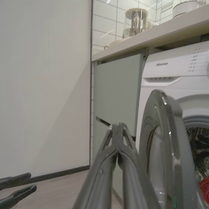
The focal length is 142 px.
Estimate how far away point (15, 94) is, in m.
0.928
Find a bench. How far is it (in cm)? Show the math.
Location: (192, 24)
Endpoints: (192, 10), (199, 35)
Span in pixels = √((199 - 192)² + (35 - 10)²) = 26 px
Real span ≈ 7.1 cm
Distance from the camera = focal length · real span / span in pixels = 142 · 7.1 / 26 = 38.8 cm
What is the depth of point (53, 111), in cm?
106.0
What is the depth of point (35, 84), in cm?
97.2
